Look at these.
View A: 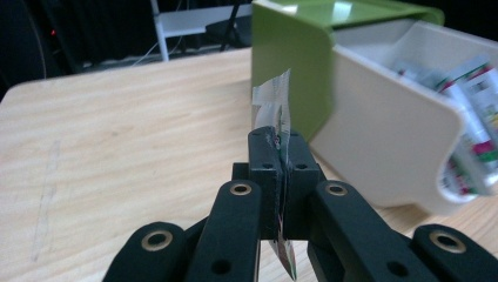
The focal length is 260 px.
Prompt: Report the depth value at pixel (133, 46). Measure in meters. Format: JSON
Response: {"estimate_m": 1.925}

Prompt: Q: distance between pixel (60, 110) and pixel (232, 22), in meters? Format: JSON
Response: {"estimate_m": 0.858}

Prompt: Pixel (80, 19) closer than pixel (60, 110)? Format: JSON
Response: {"estimate": false}

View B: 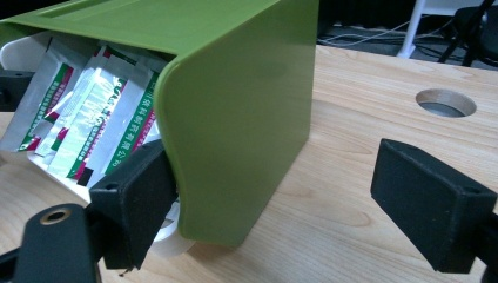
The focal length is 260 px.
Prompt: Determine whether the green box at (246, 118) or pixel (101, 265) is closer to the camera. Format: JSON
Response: {"estimate": "green box at (246, 118)"}

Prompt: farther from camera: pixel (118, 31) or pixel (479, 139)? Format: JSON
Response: {"estimate": "pixel (479, 139)"}

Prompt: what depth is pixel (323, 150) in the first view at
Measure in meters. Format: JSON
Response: {"estimate_m": 0.254}

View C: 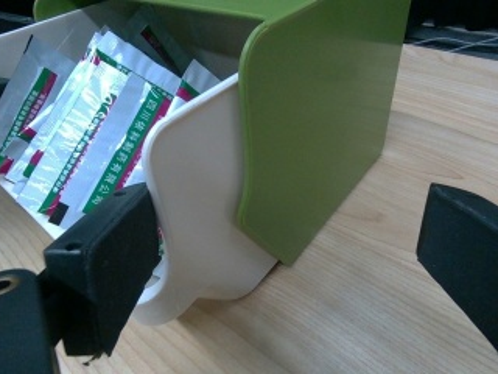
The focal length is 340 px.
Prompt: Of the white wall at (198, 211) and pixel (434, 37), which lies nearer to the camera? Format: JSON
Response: {"estimate": "white wall at (198, 211)"}

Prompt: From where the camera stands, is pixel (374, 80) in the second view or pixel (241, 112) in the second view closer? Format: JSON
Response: {"estimate": "pixel (241, 112) in the second view"}

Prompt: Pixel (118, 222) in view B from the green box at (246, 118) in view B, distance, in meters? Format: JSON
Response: {"estimate_m": 0.076}

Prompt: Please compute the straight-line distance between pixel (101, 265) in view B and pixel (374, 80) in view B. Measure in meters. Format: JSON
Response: {"estimate_m": 0.308}

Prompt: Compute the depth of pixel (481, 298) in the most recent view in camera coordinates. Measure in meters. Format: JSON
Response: {"estimate_m": 0.070}

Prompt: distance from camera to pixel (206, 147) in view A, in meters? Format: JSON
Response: {"estimate_m": 0.284}

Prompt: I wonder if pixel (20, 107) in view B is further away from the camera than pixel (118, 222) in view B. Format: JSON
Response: {"estimate": true}

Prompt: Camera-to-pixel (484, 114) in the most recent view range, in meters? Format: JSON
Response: {"estimate_m": 0.263}

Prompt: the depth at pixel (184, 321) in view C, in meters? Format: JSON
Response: {"estimate_m": 0.170}

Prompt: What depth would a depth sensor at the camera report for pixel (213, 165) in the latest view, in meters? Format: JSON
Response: {"estimate_m": 0.098}

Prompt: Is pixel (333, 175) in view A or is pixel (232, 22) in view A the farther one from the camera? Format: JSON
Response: {"estimate": "pixel (232, 22) in view A"}

